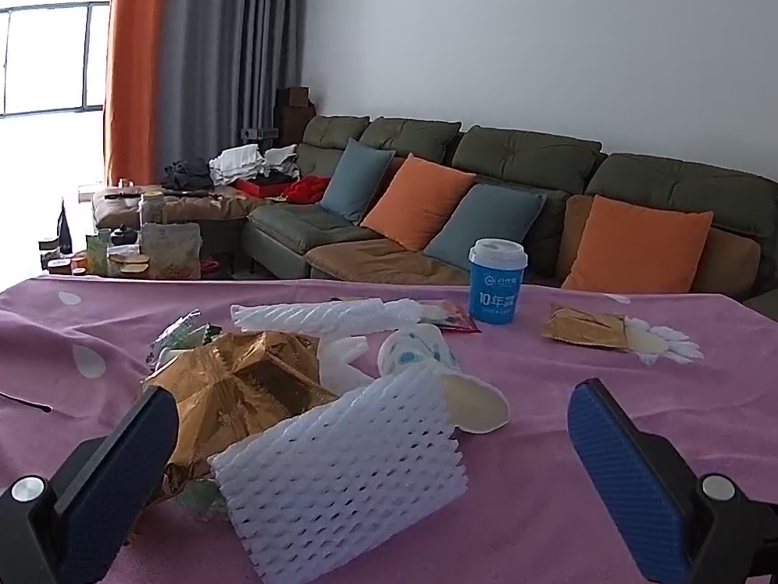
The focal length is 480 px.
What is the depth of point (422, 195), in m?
1.97
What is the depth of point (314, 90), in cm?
365.0
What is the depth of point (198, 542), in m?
0.19
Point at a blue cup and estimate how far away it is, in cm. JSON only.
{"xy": [499, 263], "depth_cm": 45.0}
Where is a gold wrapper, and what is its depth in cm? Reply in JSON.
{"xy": [243, 383], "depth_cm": 22.0}
